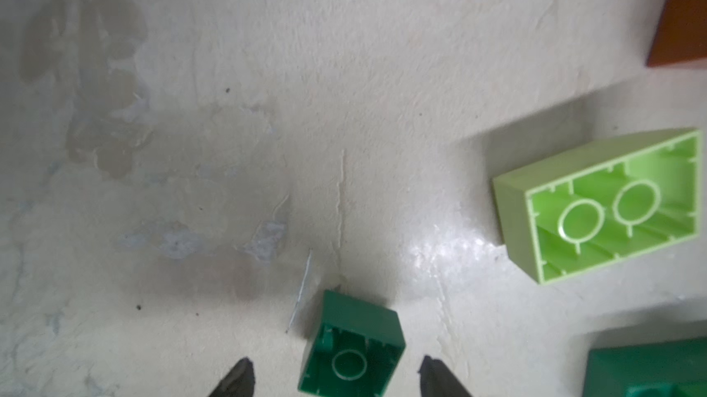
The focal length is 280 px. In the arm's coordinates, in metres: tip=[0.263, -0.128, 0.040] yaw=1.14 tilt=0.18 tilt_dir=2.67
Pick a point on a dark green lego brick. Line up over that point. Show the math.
Dark green lego brick: at (360, 343)
Where the gripper would land: (343, 362)
Error right in the image ≈ 0.006 m
Error up in the image ≈ 0.006 m
Image right, in the arm's axes = (cos(yaw), sin(yaw)) = (cos(1.14), sin(1.14)) = (0.418, 0.909)
Image up, in the arm's axes = (-sin(yaw), cos(yaw)) = (-0.909, 0.418)
Move = error right × image right + error up × image up = 0.006 × (0.418, 0.909) + 0.006 × (-0.909, 0.418) = (-0.003, 0.008) m
Target = tip + move = (0.263, -0.128) + (-0.003, 0.008) = (0.260, -0.120) m
Distance to move = √((-0.003)² + 0.008²) = 0.009 m
Lined up to begin with (within 0.02 m)? 0.009 < 0.02, so yes
